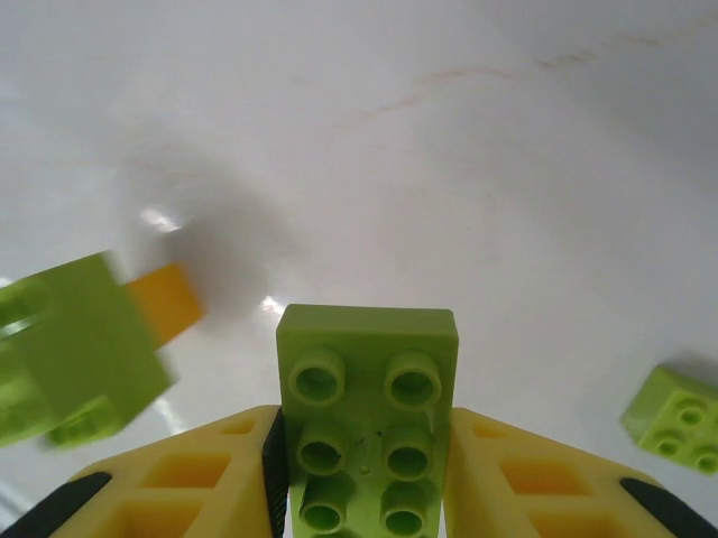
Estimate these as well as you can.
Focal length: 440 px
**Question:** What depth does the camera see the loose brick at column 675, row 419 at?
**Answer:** Looks like 17.7 centimetres.

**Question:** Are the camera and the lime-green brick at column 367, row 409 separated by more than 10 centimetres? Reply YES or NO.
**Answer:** NO

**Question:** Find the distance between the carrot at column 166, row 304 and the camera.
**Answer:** Somewhere near 20.6 centimetres.

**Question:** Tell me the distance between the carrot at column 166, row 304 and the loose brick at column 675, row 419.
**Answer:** About 22.5 centimetres.

